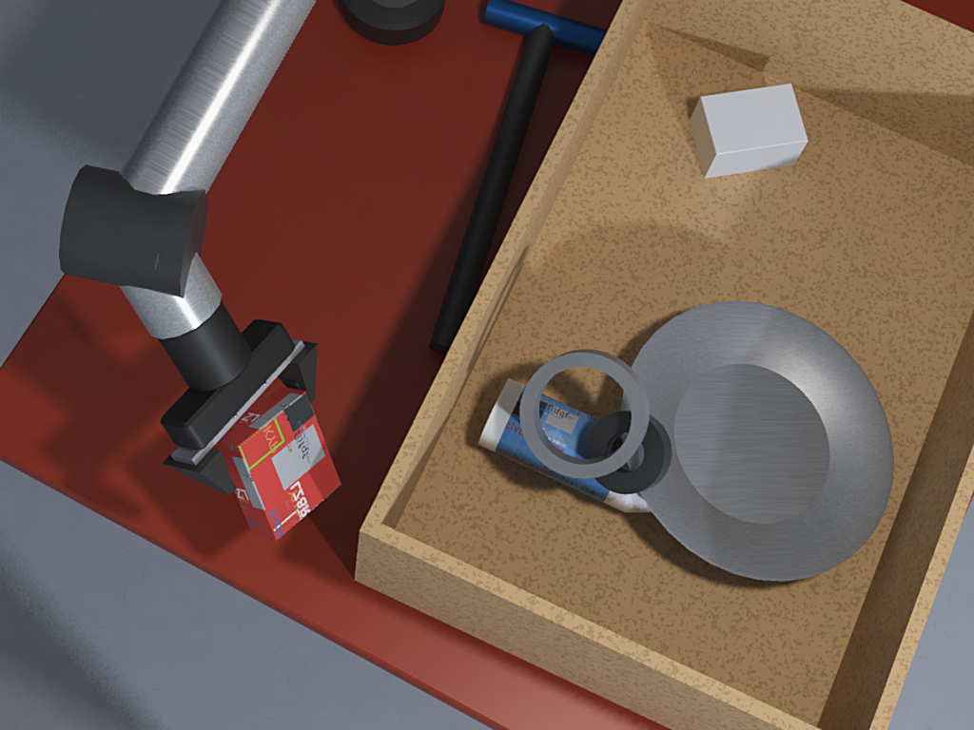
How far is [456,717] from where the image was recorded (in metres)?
2.24

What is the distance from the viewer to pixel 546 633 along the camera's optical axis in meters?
1.25

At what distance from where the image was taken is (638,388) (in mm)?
1293

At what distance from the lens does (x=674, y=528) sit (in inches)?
52.84

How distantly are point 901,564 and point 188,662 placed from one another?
116.6 centimetres

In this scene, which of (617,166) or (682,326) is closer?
(682,326)

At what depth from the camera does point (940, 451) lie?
1.39 meters

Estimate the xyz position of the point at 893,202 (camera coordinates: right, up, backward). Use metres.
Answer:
(0.368, 0.147, -1.535)

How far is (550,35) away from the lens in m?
1.53

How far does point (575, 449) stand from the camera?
1.37 m

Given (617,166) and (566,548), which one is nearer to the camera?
(566,548)

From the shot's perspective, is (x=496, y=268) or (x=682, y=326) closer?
(x=496, y=268)

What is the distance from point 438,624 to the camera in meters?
1.37

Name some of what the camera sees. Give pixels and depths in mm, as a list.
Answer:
- box (279, 463): 1236 mm

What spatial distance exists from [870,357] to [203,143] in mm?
653

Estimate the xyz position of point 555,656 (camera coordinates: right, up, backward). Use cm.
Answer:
(5.3, -22.4, -130.7)

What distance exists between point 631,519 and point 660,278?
0.724 feet

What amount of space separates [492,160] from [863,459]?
410mm
